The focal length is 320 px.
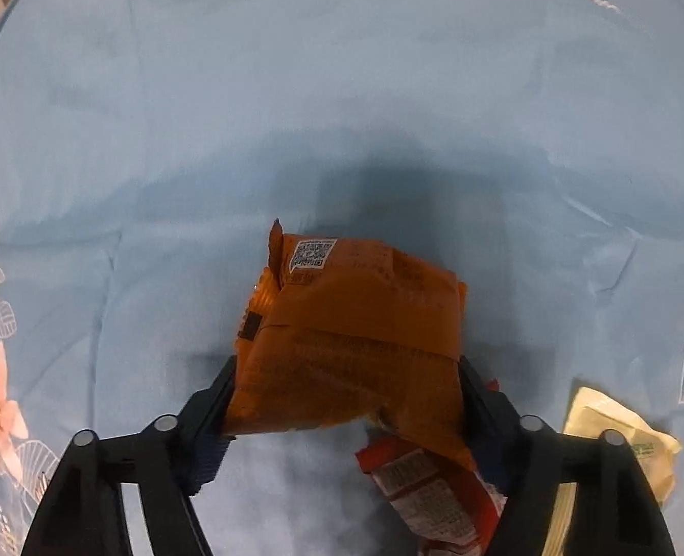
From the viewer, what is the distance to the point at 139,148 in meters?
0.15

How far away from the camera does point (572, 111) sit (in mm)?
140

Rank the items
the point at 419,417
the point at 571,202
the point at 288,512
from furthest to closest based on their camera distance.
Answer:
the point at 571,202 > the point at 288,512 > the point at 419,417

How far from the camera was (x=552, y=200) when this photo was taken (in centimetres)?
13.9

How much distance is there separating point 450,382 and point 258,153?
14.0 cm

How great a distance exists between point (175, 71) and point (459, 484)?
0.772 feet

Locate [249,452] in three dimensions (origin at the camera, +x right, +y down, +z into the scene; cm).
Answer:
(-3.7, 6.8, 10.6)

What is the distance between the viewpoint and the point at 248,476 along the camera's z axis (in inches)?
4.04

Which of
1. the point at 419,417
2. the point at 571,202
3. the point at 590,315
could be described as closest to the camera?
the point at 419,417

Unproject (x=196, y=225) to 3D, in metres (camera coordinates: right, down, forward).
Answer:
(-0.071, -0.025, 0.140)

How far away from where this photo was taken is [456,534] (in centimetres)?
7.8

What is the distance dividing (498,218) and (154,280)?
0.17m

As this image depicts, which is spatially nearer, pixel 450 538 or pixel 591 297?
pixel 450 538

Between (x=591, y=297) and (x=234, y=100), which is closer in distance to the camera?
(x=591, y=297)

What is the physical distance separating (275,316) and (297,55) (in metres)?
0.13

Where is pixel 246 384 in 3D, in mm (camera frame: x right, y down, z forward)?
(-26, 29, 81)

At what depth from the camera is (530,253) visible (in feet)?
0.42

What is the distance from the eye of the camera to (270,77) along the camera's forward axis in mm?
140

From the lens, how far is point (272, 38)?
0.416 ft

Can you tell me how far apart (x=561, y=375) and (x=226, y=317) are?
14.8 cm

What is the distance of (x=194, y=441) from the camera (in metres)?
0.06

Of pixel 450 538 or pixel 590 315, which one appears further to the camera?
pixel 590 315

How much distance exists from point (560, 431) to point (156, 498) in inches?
5.73
